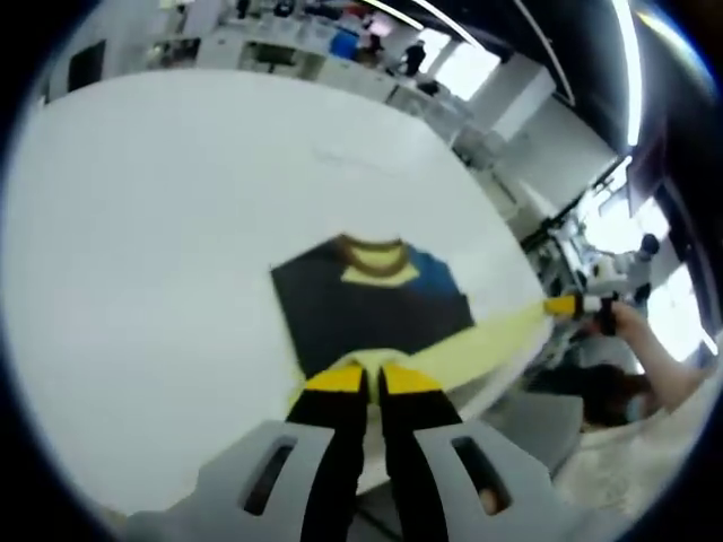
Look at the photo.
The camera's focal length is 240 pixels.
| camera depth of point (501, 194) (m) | 4.061 |
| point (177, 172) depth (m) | 0.283 |
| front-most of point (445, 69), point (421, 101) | point (421, 101) |
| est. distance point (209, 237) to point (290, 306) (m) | 0.147 |
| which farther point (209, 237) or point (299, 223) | point (299, 223) |
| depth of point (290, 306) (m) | 0.269 |
